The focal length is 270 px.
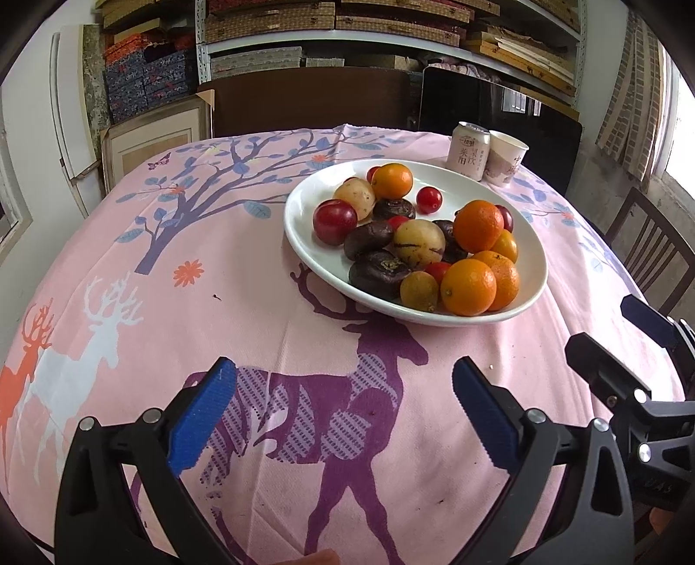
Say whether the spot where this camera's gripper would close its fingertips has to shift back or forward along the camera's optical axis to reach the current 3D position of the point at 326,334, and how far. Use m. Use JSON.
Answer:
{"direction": "forward", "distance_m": 0.050}

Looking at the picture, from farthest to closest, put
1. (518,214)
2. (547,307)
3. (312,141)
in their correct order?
(312,141) > (518,214) > (547,307)

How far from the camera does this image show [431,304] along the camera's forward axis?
0.516 ft

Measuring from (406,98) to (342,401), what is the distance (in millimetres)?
1167

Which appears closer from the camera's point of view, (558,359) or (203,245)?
(558,359)

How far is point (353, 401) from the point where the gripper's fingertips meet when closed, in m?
0.041

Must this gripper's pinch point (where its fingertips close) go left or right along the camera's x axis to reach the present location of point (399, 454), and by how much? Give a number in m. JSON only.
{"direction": "right", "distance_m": 0.032}

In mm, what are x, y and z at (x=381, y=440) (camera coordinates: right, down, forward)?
(21, 88, 135)

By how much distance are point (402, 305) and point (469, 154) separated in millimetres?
312

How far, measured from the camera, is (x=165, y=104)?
0.785 m

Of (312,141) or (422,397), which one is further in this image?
(312,141)

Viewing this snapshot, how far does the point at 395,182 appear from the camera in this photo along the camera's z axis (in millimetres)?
234

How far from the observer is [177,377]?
0.150 m

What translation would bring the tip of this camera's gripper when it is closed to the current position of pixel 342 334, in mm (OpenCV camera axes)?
(-1, -2, 50)

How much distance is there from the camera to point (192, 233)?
25.4 centimetres

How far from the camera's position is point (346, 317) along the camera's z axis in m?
0.191

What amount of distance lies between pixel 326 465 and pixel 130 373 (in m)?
0.156

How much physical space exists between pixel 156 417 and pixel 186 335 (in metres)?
0.124

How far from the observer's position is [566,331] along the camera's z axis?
0.182 metres

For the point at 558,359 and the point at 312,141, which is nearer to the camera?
the point at 558,359

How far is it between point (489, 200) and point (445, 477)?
0.974ft

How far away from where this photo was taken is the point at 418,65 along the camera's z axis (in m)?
0.889

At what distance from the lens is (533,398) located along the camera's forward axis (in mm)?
146

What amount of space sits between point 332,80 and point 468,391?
1.148 metres

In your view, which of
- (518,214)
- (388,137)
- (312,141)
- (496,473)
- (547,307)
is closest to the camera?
(496,473)

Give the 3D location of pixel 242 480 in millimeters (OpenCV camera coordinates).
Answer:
(-57, 109, 113)

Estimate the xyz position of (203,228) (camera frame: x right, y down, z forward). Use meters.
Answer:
(-0.154, -0.063, 0.259)
